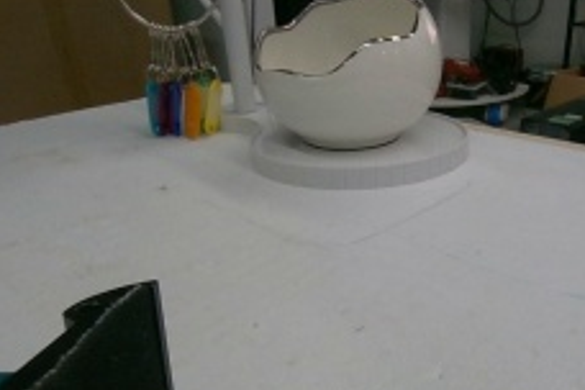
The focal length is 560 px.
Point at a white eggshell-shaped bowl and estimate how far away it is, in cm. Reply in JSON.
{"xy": [350, 62], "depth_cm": 34.4}
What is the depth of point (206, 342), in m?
0.226
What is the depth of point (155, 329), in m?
0.090
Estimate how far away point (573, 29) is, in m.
3.099
